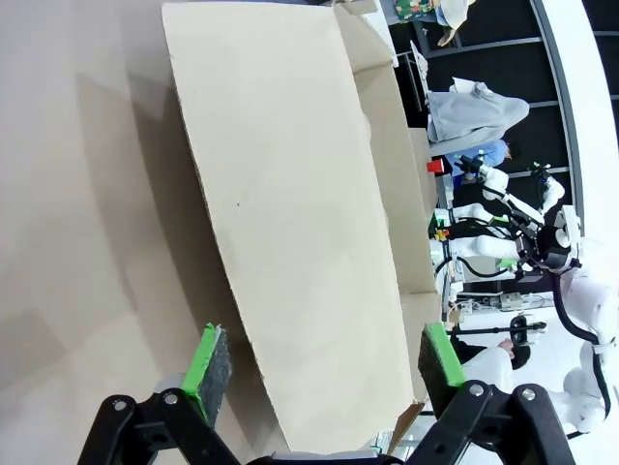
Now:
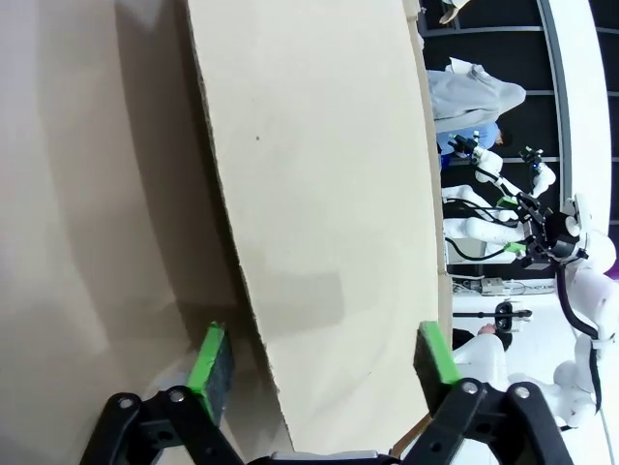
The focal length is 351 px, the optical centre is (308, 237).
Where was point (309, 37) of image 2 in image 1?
[271, 124]
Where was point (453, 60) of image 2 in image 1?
[456, 80]
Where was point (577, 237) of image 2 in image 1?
[568, 248]
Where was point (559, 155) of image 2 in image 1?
[569, 165]
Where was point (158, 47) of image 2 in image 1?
[167, 132]
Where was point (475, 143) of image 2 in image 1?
[480, 162]
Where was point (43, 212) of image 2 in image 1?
[98, 257]
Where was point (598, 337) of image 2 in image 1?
[598, 342]
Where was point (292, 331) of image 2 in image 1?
[270, 334]
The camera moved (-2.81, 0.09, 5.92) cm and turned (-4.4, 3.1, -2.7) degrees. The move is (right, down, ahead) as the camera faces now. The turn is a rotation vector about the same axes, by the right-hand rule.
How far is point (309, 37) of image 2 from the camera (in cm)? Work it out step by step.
Match in image 1: (271, 124)
Lens distortion: too large to triangulate
Depth by eye ≈ 12.6 cm
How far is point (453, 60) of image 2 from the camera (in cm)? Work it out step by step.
Match in image 1: (456, 80)
Lens distortion: too large to triangulate
Depth by eye ≈ 254.9 cm
